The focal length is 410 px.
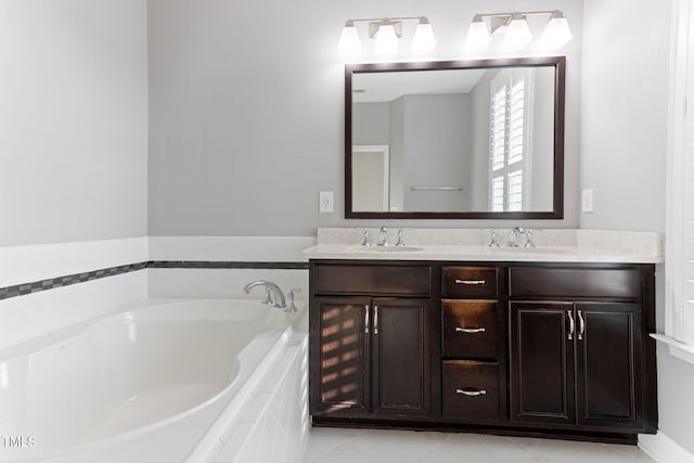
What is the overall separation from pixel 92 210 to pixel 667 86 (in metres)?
2.69

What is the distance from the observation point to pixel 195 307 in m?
2.31

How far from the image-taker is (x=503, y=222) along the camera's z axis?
238 centimetres

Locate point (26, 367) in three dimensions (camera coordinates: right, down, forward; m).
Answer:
(-1.13, 0.48, 1.45)

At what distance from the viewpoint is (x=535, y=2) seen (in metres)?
2.38

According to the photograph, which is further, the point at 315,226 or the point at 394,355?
the point at 315,226

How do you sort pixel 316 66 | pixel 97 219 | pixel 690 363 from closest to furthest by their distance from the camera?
1. pixel 690 363
2. pixel 97 219
3. pixel 316 66

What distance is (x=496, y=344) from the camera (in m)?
1.92

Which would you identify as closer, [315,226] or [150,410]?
[150,410]

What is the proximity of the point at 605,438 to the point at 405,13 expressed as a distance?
97.2 inches

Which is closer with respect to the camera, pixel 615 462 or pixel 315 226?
pixel 615 462

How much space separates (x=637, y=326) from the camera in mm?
1851

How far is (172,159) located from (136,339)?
1.09m

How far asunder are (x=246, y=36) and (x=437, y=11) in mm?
1151

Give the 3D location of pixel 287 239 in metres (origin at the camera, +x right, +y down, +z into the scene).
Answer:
(-0.36, 0.05, 2.49)

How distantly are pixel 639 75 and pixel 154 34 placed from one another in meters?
2.67

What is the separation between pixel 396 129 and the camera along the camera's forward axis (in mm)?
2455

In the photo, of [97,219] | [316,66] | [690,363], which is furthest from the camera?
[316,66]

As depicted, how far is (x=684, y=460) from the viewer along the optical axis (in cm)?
169

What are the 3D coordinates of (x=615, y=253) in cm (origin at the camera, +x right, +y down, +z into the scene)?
(127, 10, 195)

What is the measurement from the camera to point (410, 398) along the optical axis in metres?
1.95

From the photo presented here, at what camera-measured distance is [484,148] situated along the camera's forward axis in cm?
240

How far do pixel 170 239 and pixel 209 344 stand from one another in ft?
2.54
